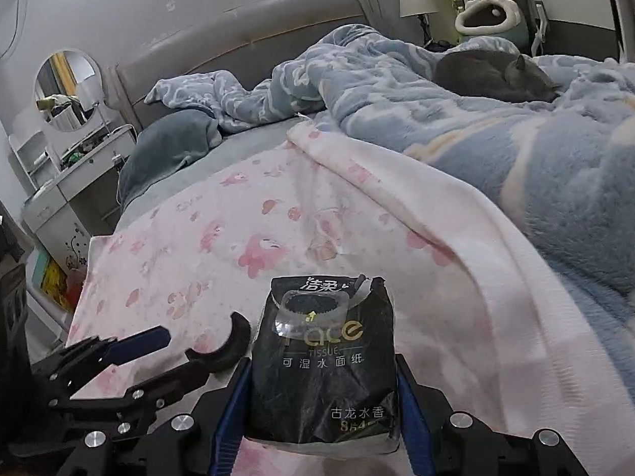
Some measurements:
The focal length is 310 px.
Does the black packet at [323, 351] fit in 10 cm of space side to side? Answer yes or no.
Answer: Yes.
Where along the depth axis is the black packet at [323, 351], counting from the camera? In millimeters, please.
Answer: 110 mm.
